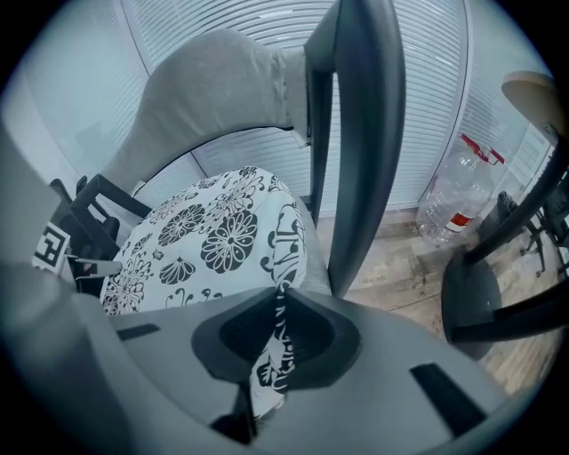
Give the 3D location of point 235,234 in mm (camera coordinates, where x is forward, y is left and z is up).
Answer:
(147, 57, -9)

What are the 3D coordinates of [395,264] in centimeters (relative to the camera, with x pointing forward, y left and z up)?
(49.8, -49.9, -17.5)

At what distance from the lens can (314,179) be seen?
0.639 feet

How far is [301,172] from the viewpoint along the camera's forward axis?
1.581ft

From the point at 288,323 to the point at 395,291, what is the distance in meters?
0.613

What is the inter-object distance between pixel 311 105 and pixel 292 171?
383 mm

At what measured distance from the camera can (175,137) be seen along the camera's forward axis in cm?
23.9

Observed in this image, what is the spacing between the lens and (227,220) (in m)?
0.158

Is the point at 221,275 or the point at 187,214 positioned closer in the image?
the point at 221,275

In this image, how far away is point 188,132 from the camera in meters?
0.242

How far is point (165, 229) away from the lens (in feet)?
0.628

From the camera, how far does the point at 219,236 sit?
15.1cm

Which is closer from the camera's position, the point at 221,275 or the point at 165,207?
the point at 221,275

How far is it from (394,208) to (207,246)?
859 mm

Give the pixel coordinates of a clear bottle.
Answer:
(452,190)

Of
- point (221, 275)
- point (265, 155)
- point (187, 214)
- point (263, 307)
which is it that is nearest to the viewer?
point (263, 307)

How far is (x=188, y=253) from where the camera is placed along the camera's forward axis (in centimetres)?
14.8

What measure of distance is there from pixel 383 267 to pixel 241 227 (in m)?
0.632
